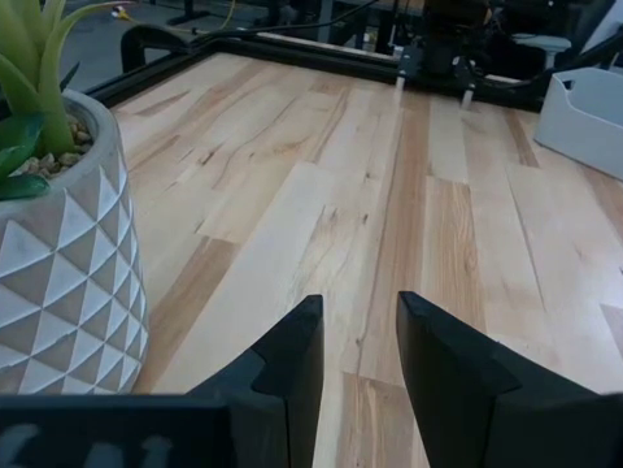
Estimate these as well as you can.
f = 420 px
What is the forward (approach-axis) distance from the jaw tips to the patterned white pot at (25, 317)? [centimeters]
1.8 cm

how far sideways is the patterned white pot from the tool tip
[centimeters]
10.3 cm to the left

